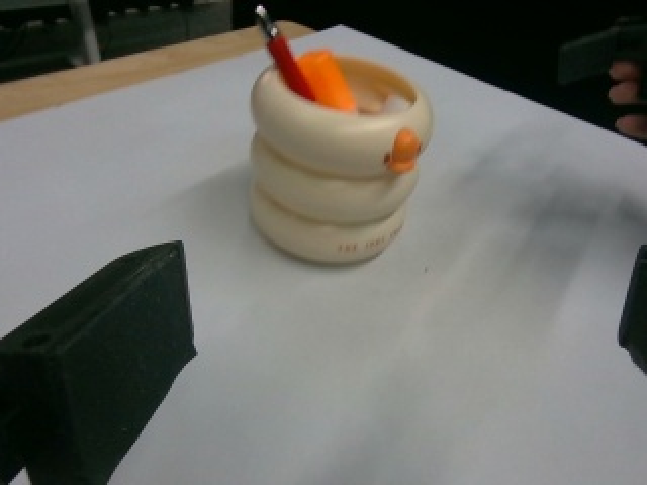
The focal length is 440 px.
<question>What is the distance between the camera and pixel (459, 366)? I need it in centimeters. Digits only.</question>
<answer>23.1</answer>
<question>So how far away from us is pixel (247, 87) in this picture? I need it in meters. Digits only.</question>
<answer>0.443</answer>
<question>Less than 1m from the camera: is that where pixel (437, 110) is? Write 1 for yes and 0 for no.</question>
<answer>1</answer>
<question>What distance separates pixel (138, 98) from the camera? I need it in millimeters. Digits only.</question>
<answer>397</answer>
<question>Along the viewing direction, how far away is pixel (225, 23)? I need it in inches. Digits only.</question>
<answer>90.5</answer>
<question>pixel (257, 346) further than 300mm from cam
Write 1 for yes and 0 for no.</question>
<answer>0</answer>
